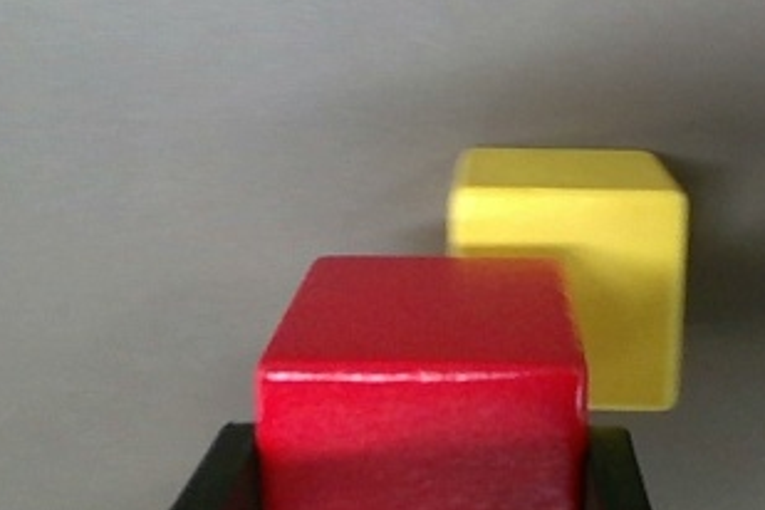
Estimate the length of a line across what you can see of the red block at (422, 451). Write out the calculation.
Physical span ≈ 4.9 cm
Edges: (261, 451), (583, 451)
Span in the image = 583 - 261 = 322 px
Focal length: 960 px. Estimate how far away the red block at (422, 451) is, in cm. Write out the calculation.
Depth = focal length * physical span / span in the image = 960 * 4.9 / 322 = 14.6 cm
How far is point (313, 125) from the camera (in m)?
0.233
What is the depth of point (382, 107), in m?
0.232
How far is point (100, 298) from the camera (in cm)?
24.1
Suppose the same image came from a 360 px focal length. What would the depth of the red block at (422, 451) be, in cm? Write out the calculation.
Depth = focal length * physical span / span in the image = 360 * 4.9 / 322 = 5.5 cm
